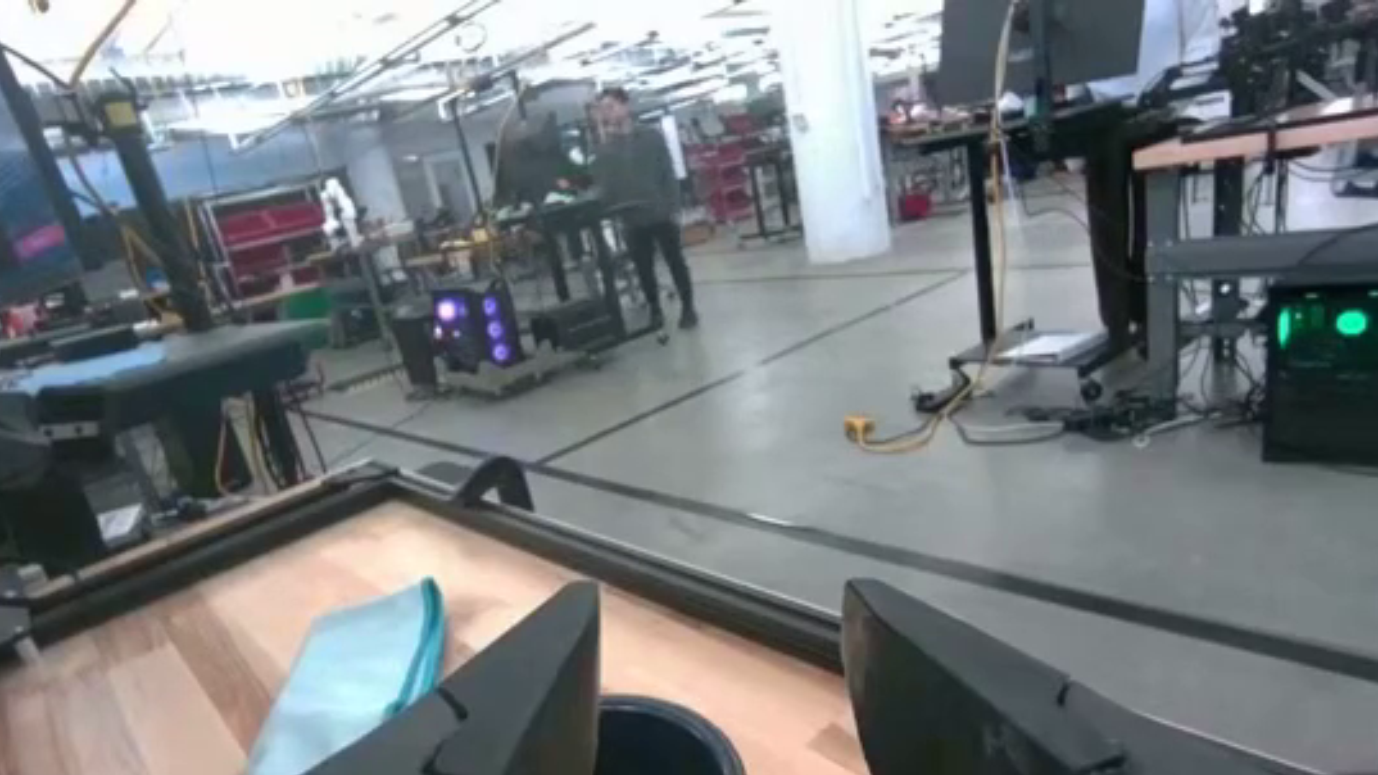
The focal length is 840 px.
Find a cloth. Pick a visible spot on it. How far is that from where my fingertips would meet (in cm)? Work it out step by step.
Where the fingertips would meet: pixel (722, 610), depth ≈ 10.9 cm
Cloth: pixel (373, 645), depth ≈ 50.7 cm
Forward = object depth − fingertip depth = 50.7 − 10.9 = 39.8 cm
Right of the fingertips ≈ -17.4 cm
Down from the fingertips ≈ 8.9 cm
Distance = √(forward² + right² + down²) = √(39.8² + (-17.4)² + 8.9²) = 44.3 cm
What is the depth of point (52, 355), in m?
1.380
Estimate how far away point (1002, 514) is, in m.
2.408
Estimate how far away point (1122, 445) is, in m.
2.657
